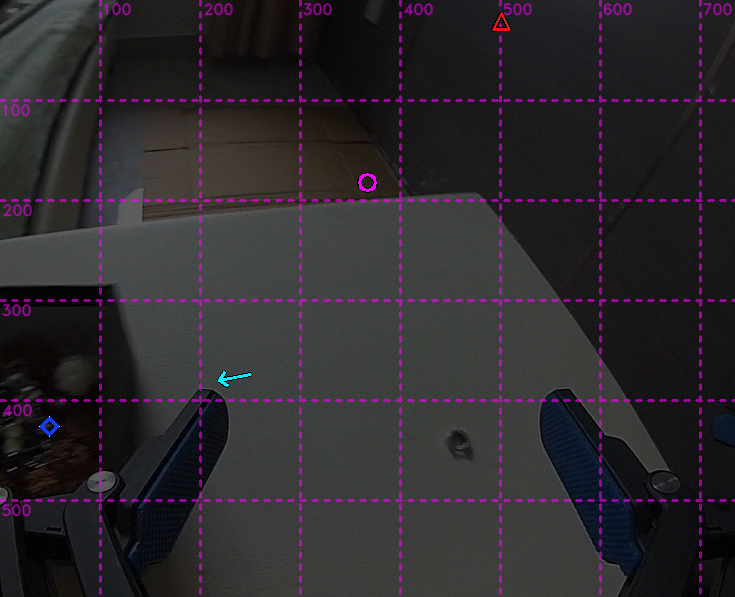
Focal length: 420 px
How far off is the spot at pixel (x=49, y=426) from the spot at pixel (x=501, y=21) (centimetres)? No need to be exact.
approximately 92 cm

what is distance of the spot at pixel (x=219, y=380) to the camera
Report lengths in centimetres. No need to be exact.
approximately 21 cm

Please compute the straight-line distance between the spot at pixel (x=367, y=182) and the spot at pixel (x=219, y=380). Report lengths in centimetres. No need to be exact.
approximately 96 cm

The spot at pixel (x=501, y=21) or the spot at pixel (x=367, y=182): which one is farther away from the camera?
the spot at pixel (x=367, y=182)

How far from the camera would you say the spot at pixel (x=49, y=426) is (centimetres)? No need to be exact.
approximately 14 cm

